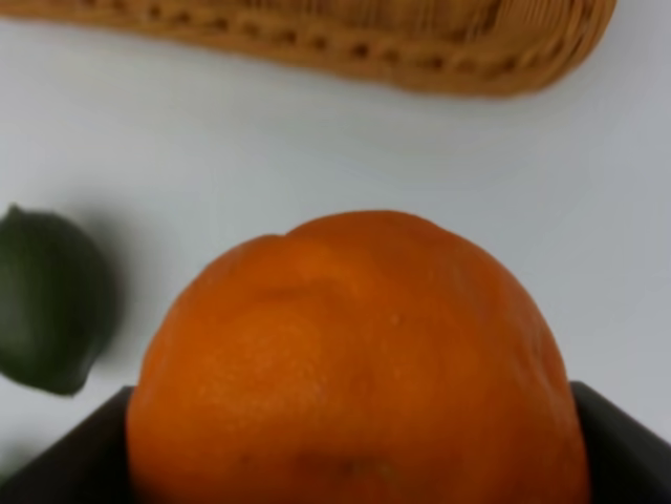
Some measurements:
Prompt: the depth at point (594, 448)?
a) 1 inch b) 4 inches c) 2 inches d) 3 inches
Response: b)

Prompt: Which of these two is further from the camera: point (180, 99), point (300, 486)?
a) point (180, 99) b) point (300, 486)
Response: a)

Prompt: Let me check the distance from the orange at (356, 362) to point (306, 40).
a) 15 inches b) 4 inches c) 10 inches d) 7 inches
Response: d)

